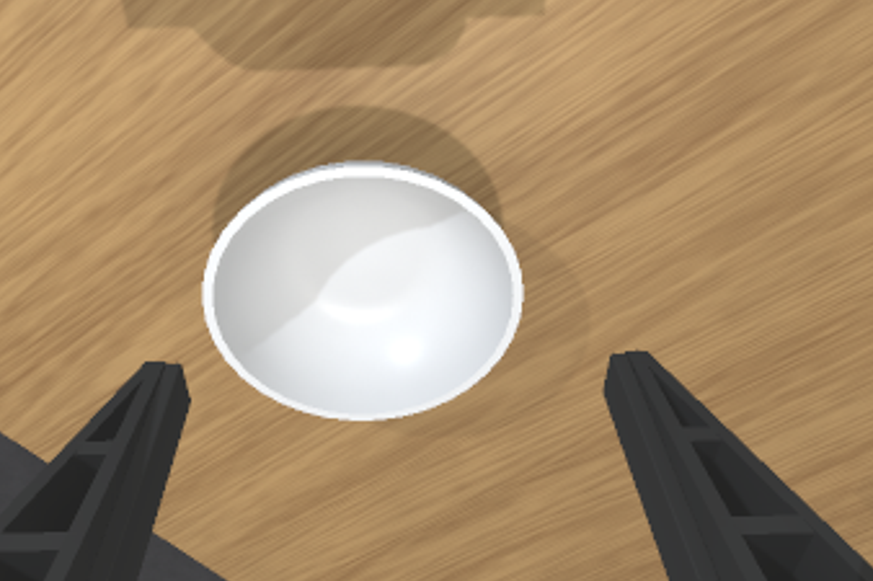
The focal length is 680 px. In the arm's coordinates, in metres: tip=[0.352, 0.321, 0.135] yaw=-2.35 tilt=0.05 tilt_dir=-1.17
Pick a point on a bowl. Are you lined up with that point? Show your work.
Bowl: at (362, 290)
Going straight down, the gripper lands at: (380, 75)
Offset right in the picture ≈ -0.008 m
Offset up in the picture ≈ -0.076 m
Picture right, in the arm's axes = (cos(yaw), sin(yaw)) = (cos(-2.35), sin(-2.35)) = (-0.703, -0.711)
Picture up, in the arm's axes = (-sin(yaw), cos(yaw)) = (0.711, -0.703)
Move = offset right × picture right + offset up × picture up = -0.008 × (-0.703, -0.711) + (-0.076) × (0.711, -0.703) = (-0.048, 0.059) m
New position = tip + move = (0.352, 0.321) + (-0.048, 0.059) = (0.304, 0.380) m
Distance to move = √((-0.048)² + 0.059²) = 0.076 m
Lined up (within 0.02 m)? 0.076 ≥ 0.02, so no
